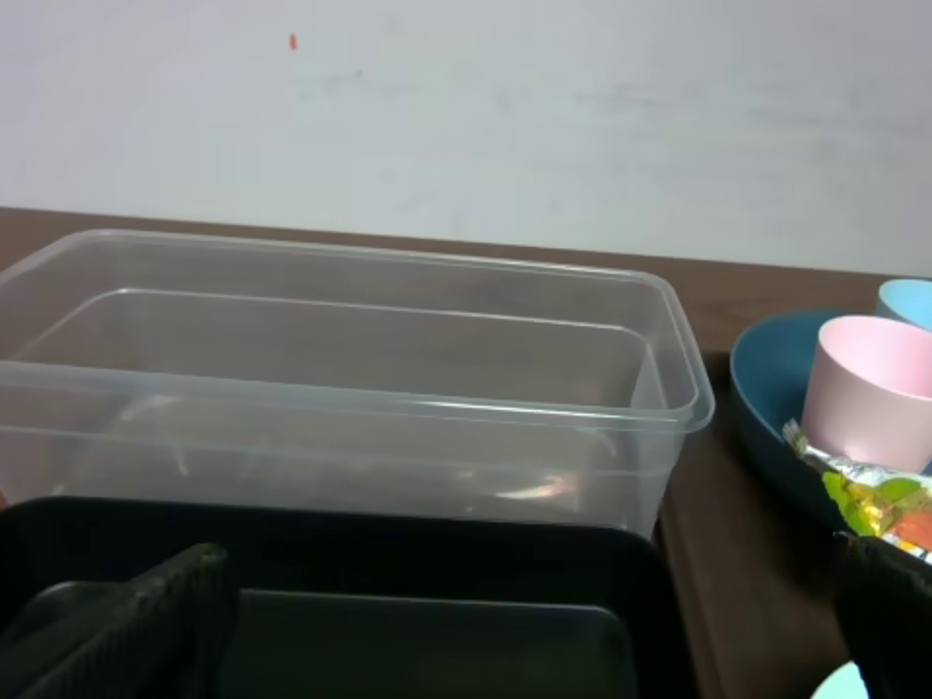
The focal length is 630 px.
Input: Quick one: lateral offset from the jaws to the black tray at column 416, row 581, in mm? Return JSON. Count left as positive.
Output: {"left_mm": 51}
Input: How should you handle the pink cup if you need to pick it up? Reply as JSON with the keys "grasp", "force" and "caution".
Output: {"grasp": "pinch the wall of the cup at its open rim", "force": "gentle", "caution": "avoid knocking the items next to it"}
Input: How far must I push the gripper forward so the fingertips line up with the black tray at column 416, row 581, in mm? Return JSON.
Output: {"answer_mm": 126}
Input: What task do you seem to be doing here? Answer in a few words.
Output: Moving a shiny wrapped item, perhaps into a container.
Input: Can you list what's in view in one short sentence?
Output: There is a clear plastic bin, a black tray, a blue dish with a pink cup, a light blue cup, and a shiny colourful wrapper on a brown table by a white wall.
